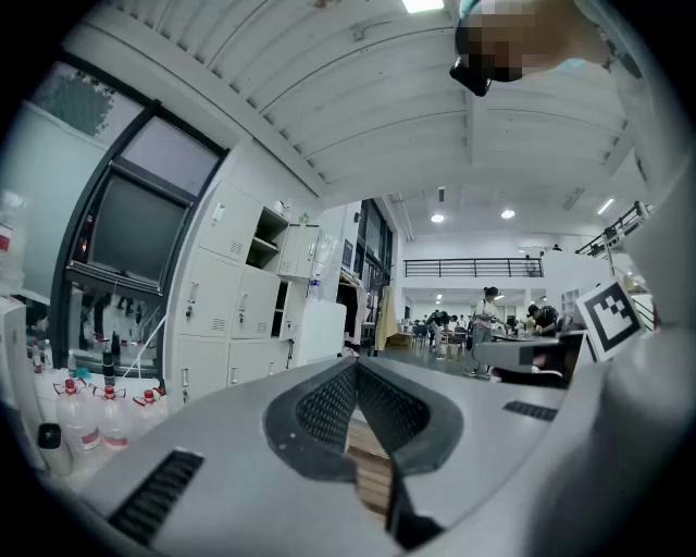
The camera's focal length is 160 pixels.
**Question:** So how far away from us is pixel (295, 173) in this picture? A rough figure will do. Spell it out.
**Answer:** One hundred seventy centimetres.

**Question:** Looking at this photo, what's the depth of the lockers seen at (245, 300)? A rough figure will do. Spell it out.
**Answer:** Eighty-nine centimetres.

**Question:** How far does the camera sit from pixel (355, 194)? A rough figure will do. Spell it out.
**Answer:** One hundred ninety-three centimetres.

